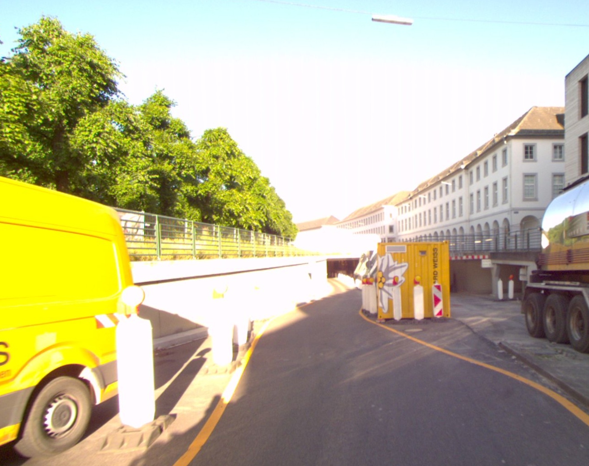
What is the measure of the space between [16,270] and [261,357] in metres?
5.71

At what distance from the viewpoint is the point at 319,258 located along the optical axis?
4049 centimetres

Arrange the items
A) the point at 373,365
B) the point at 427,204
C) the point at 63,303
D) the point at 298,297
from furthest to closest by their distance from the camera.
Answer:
the point at 427,204
the point at 298,297
the point at 373,365
the point at 63,303

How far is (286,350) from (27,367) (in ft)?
20.9

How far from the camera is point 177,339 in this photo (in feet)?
39.9

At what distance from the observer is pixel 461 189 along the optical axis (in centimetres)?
5492

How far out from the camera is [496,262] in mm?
25989

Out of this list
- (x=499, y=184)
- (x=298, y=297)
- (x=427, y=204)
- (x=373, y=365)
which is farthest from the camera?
(x=427, y=204)

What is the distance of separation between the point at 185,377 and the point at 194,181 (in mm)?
25298

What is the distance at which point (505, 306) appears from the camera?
1838cm

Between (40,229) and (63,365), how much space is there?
128 cm

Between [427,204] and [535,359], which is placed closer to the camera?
[535,359]

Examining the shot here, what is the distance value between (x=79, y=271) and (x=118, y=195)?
3145 centimetres

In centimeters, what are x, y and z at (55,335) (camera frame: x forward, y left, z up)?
(437, 211, -98)

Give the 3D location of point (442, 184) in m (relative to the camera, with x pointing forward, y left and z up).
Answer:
(64.08, -24.08, 7.89)

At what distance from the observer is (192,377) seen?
25.5 ft

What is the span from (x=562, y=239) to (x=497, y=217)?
38596 millimetres

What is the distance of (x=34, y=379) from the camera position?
412cm

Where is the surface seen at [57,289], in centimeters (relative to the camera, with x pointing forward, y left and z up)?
(454, 214, -57)

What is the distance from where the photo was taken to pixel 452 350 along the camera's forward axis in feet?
26.5

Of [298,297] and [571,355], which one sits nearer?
[571,355]

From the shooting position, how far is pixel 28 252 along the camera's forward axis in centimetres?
436

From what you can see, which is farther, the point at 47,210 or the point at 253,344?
the point at 253,344
